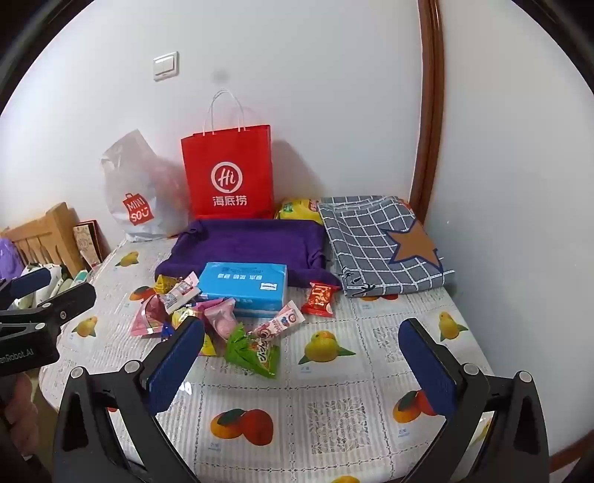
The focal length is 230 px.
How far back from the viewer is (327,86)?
0.515 m

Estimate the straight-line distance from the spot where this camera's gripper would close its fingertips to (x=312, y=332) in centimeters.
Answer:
24.8

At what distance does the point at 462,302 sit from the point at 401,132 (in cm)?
53.5

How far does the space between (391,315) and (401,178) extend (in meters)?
0.495

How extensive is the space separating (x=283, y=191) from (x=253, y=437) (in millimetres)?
637

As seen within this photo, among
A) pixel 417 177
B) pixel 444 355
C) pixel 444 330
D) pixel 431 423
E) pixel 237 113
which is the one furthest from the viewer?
pixel 417 177

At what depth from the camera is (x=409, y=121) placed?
1.867 feet

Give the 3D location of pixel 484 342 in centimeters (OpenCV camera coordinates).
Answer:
(45.0, 22.1, 39.4)

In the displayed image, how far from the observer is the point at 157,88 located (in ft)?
1.494

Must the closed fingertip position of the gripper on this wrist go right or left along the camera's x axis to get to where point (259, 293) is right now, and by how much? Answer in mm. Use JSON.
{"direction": "left", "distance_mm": 67}

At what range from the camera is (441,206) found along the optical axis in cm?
59.8

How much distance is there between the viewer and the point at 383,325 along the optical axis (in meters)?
0.366

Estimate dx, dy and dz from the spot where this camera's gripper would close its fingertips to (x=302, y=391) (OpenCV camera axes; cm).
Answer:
(0.0, 15.2, 14.3)

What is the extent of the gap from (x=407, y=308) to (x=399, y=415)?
8.33 inches

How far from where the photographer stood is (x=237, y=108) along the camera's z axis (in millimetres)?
536

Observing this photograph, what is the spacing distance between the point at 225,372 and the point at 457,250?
2.056 ft

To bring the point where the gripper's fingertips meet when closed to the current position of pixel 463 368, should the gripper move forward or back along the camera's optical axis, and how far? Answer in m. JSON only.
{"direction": "back", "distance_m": 0.069}

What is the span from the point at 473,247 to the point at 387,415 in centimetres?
46.1

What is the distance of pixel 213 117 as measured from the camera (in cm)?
54.2

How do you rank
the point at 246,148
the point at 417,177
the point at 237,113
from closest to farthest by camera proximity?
the point at 246,148
the point at 237,113
the point at 417,177

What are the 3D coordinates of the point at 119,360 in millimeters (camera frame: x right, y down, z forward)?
(-316, 187, 268)

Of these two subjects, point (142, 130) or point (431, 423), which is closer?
point (431, 423)

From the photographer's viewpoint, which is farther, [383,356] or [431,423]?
[383,356]

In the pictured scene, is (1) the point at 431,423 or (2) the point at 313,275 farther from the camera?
(2) the point at 313,275

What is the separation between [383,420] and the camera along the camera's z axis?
229 millimetres

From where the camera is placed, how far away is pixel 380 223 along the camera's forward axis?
584 mm

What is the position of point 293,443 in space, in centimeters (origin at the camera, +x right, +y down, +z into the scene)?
(-1.1, 23.6, 21.0)
